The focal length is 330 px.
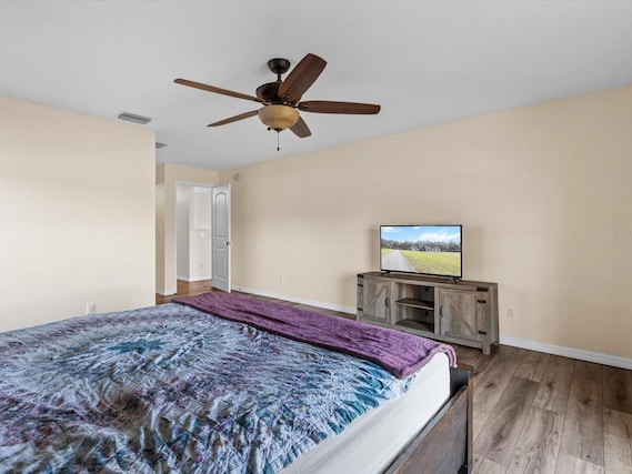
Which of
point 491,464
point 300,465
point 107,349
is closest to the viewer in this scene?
point 300,465

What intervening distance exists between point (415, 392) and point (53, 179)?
152 inches

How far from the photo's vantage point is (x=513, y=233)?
11.7 feet

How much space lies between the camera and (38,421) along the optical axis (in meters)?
0.98

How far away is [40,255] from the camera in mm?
3199

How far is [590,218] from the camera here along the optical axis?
10.5ft

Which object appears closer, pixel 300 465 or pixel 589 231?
pixel 300 465

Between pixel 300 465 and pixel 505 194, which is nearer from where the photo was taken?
pixel 300 465

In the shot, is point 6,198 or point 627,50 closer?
point 627,50

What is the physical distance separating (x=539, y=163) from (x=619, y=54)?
3.56 ft

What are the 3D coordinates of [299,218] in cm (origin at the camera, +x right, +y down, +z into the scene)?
(-29, -31, 545)

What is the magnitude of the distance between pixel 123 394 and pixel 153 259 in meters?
3.24

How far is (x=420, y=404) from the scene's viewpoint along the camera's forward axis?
1.43m

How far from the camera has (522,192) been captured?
3.51 m

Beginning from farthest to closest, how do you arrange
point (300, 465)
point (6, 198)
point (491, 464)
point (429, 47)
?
point (6, 198)
point (429, 47)
point (491, 464)
point (300, 465)

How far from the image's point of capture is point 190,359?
1475 mm

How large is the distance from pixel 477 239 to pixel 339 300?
209cm

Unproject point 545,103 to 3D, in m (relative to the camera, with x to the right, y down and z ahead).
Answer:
(2.28, -1.33, 3.38)

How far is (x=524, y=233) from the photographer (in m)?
3.51

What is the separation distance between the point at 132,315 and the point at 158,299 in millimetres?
3762

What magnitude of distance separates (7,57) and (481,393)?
4.38m

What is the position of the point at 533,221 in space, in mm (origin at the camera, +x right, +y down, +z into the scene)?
(2207, -159, 3457)

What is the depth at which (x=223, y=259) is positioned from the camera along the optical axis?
6.18 m
